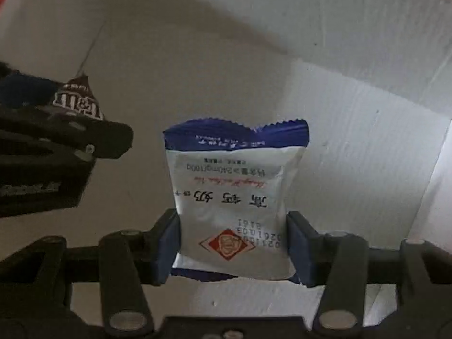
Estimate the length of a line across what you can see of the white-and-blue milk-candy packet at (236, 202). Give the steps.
Physical size ≈ 6.0 cm
Edge pixels: (236, 124), (236, 276)
Size in the image = 276 − 124 = 152 px
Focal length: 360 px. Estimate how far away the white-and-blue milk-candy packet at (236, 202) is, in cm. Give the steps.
Depth = focal length × physical size / size in the image = 360 × 6.0 / 152 = 14.2 cm
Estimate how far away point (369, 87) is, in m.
0.21
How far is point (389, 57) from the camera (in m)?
0.17
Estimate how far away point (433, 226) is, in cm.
14.1
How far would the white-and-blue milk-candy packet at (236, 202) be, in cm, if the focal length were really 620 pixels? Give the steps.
Depth = focal length × physical size / size in the image = 620 × 6.0 / 152 = 24.5 cm
